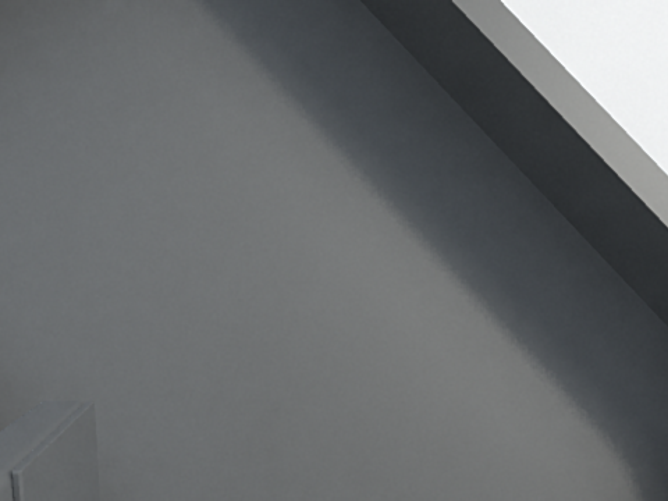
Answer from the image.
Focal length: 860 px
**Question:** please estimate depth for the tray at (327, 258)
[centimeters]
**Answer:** 19cm.

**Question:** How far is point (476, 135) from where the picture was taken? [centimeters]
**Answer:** 20cm.

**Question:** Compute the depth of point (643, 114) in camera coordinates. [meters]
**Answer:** 0.20m.

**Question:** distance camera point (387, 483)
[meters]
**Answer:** 0.18m.

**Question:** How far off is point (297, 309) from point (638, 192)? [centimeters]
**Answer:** 7cm.

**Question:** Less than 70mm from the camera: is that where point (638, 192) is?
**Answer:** No.

